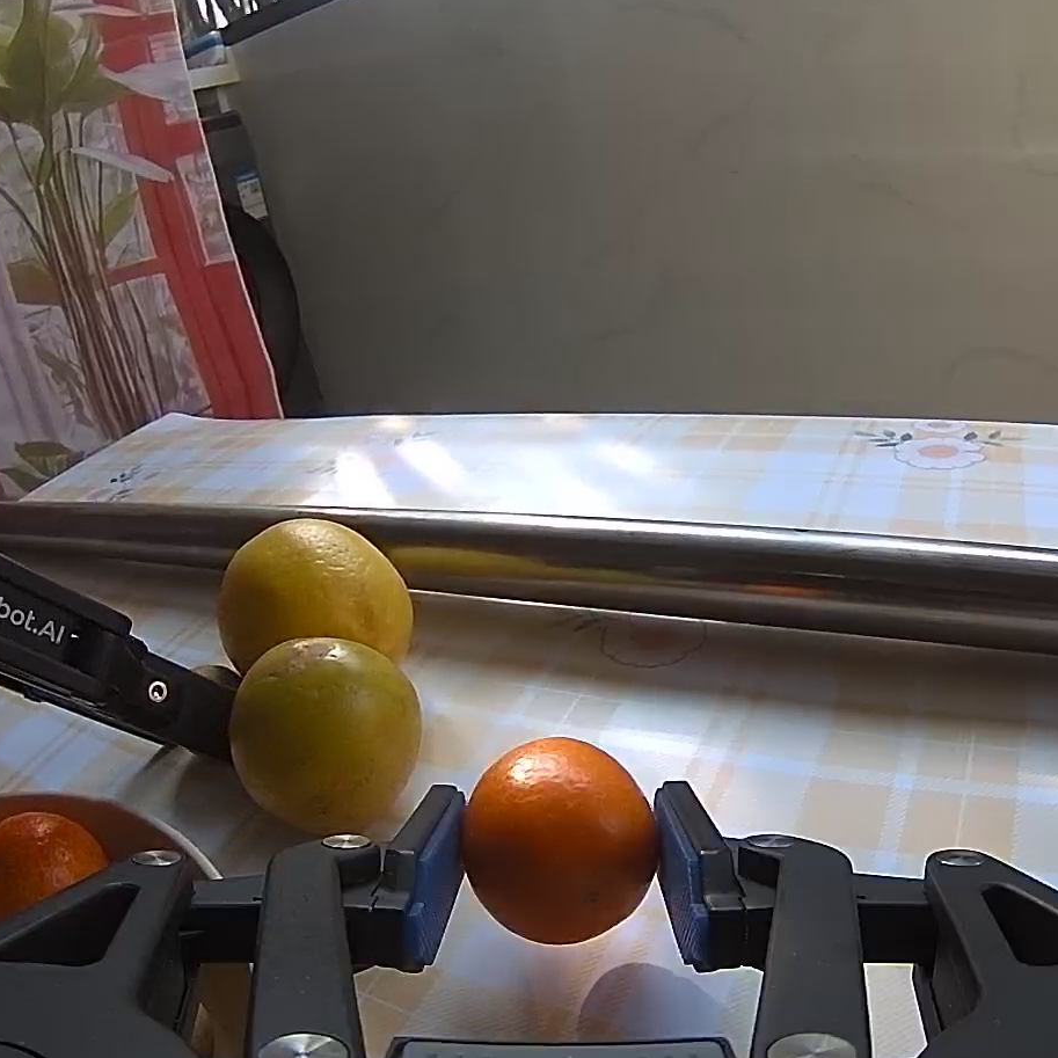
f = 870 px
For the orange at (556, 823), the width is 3.0 centimetres.
